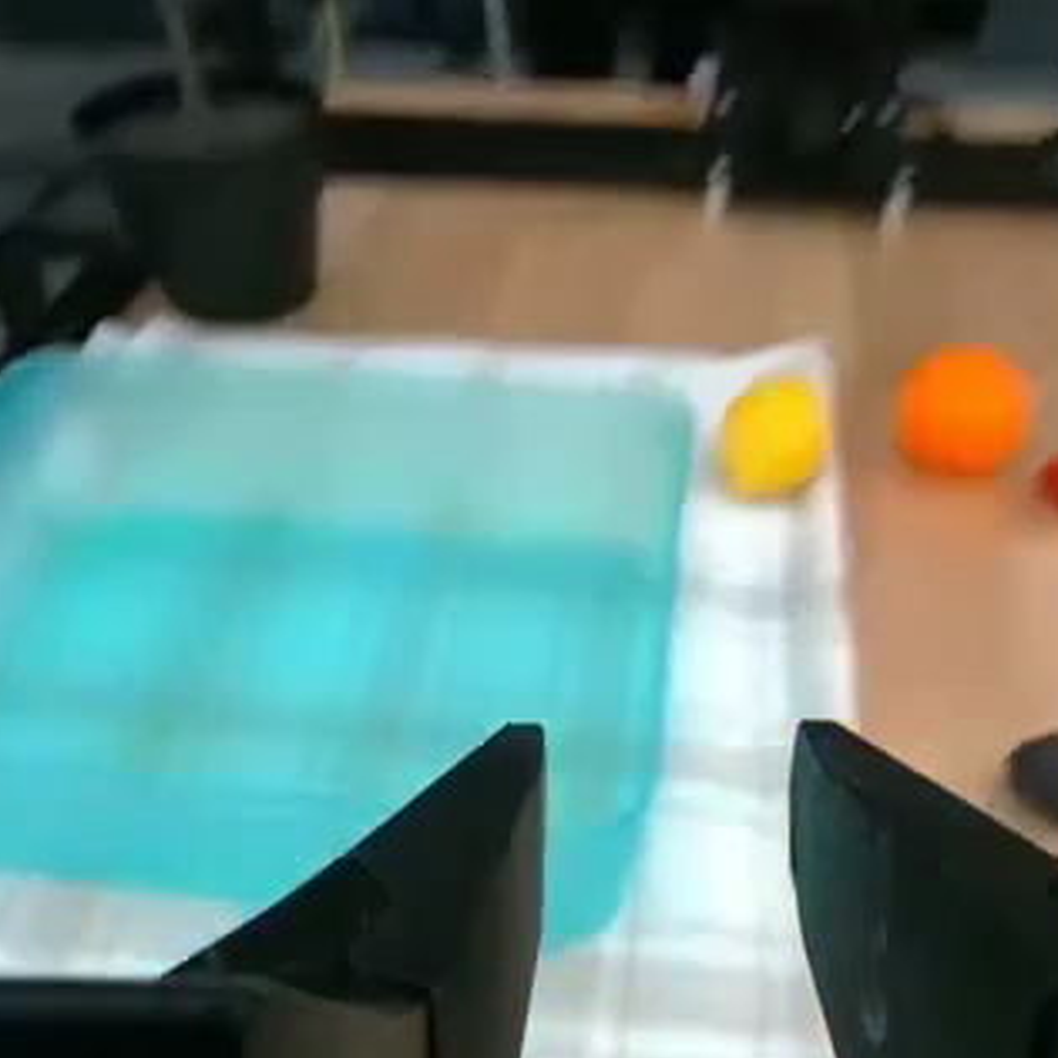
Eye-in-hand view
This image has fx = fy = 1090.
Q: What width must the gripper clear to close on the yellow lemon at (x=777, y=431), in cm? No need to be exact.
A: 4 cm
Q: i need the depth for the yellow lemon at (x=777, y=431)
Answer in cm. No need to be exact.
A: 43 cm
